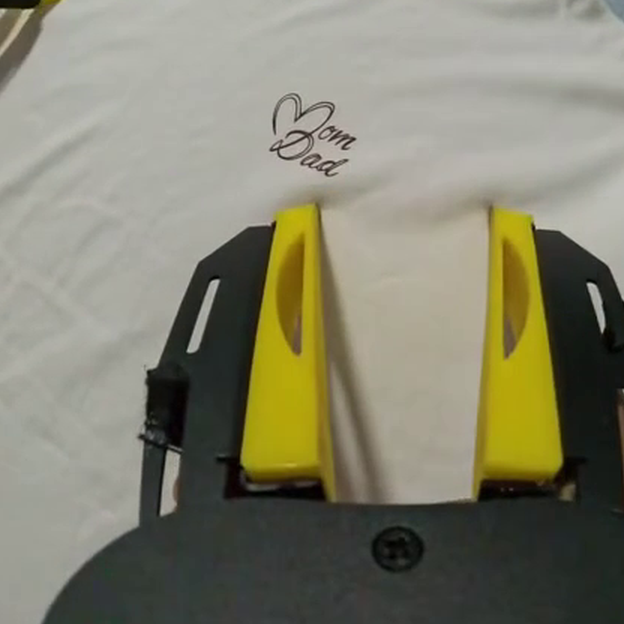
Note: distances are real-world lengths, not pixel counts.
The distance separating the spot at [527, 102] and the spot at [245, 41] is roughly 17 cm.
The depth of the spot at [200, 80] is 22 cm.
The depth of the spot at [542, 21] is 18 cm.
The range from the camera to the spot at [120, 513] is 18 cm.
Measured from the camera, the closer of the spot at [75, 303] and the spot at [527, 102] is the spot at [527, 102].
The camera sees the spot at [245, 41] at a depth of 22 cm.
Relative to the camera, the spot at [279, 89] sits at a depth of 20 cm.
